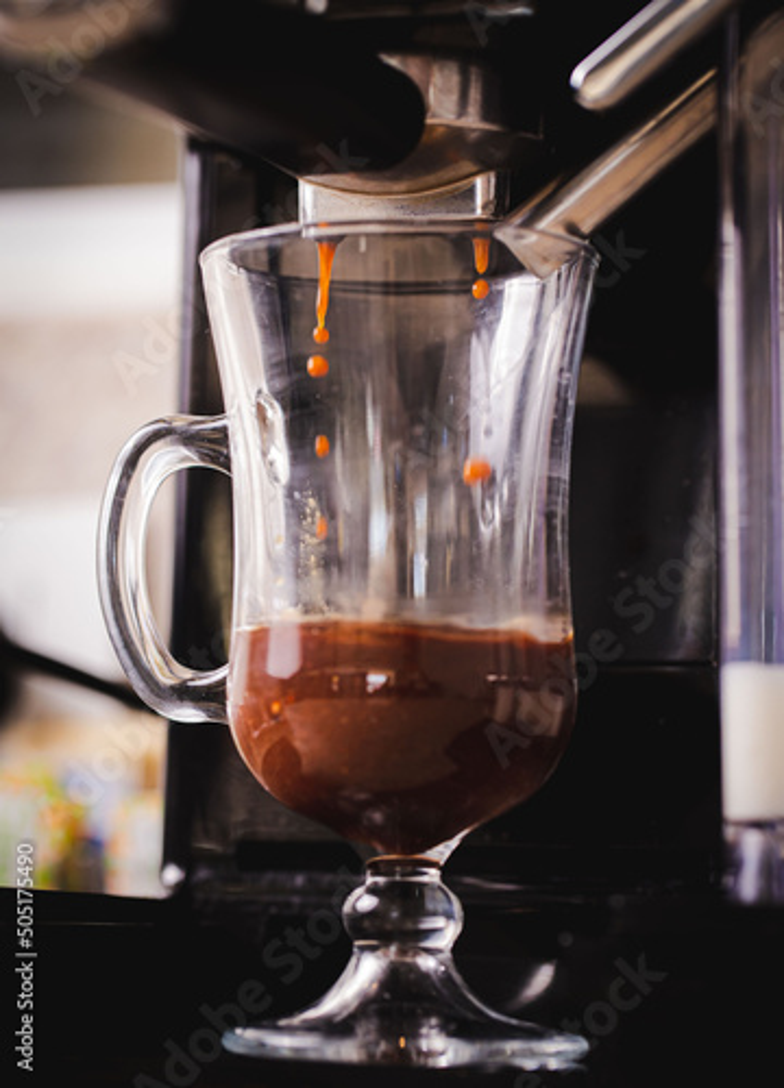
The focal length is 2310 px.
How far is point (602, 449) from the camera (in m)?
0.490
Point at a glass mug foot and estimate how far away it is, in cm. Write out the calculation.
Location: (403, 993)
Opposite edges: (229, 1032), (586, 1045)
Apparent size = √((586 - 229)² + (1045 - 1032)²) = 357 px
Actual size ≈ 6.2 cm
Depth = focal length · actual size / apparent size = 2310 · 6.2 / 357 = 40.1 cm
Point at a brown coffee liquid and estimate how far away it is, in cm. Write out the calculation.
Location: (399, 725)
Opposite edges: (229, 716), (569, 730)
Apparent size = √((569 - 229)² + (730 - 716)²) = 340 px
Actual size ≈ 6.1 cm
Depth = focal length · actual size / apparent size = 2310 · 6.1 / 340 = 41.4 cm
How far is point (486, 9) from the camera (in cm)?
42.2
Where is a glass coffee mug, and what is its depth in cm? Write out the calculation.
Location: (382, 582)
Opposite edges: (375, 223), (395, 1058)
Apparent size = √((395 - 375)² + (1058 - 223)²) = 835 px
Actual size ≈ 14.9 cm
Depth = focal length · actual size / apparent size = 2310 · 14.9 / 835 = 41.2 cm
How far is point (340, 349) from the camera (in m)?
0.411
